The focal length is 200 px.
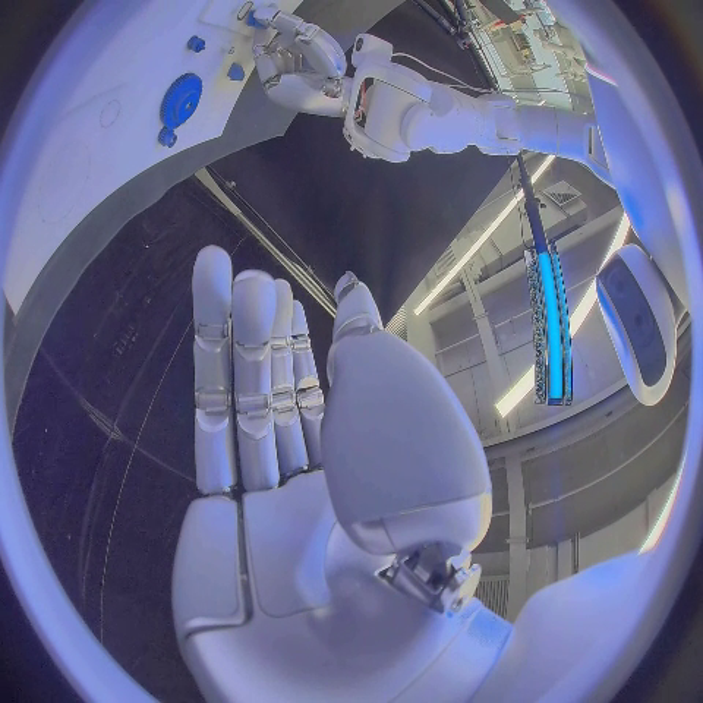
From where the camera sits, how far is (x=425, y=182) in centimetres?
99.7

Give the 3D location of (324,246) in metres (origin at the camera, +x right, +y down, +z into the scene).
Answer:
(-0.130, -0.516, 1.153)

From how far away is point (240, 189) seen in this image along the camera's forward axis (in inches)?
33.23

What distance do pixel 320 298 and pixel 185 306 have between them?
73.0 cm

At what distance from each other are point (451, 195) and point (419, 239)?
34.3cm

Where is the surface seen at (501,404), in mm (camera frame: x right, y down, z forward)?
(1108, 306, 1130)

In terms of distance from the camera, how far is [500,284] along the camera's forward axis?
2418mm

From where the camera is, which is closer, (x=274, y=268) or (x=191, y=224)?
(x=191, y=224)

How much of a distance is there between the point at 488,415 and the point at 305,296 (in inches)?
100.82

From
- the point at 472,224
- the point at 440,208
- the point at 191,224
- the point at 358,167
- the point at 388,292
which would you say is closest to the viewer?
the point at 191,224

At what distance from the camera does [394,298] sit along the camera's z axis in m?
1.489

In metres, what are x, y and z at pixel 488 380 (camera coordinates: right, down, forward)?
(1.953, 0.317, 2.283)

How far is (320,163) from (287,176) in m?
0.181

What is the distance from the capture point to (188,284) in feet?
1.950

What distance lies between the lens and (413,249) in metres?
1.264

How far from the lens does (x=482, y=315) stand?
7.038ft

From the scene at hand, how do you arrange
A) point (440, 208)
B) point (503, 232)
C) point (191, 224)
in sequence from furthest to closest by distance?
point (503, 232) → point (440, 208) → point (191, 224)

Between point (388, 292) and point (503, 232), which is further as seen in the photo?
point (503, 232)

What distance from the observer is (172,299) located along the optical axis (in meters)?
0.544

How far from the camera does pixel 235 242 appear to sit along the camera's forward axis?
0.761m

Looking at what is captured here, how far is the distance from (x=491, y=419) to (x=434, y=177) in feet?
7.820

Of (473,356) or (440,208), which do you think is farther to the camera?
(473,356)

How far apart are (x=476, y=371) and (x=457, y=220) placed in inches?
75.17
